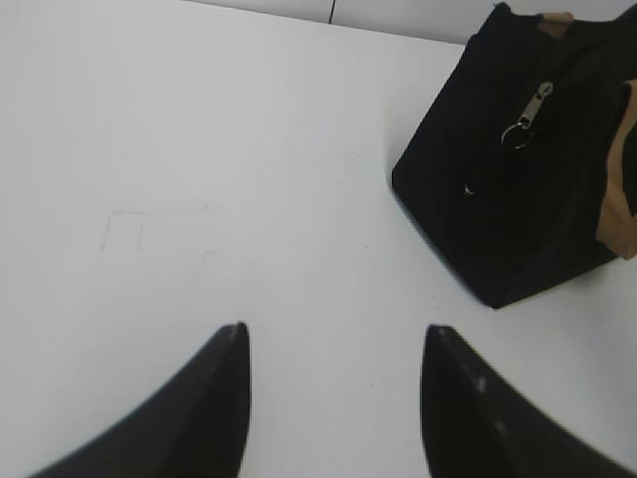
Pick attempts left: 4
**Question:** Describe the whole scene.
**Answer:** A black fabric item with tan parts and a small metal clip and ring lies in the upper right of a white surface. The rest of the surface is mostly empty, with a few faint marks. Two dark gripper fingers reach in from the bottom edge.

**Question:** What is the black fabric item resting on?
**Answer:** The black fabric item is resting on a plain white surface.

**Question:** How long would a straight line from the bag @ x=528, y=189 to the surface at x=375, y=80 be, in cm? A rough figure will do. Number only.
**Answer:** 32

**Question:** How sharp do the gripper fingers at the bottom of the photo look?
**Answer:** Blurry and out of focus

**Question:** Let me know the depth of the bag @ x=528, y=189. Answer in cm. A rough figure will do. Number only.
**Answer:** 38

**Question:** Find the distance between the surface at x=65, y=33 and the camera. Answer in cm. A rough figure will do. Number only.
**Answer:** 62

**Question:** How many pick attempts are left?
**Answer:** There are 4 pick attempts left.

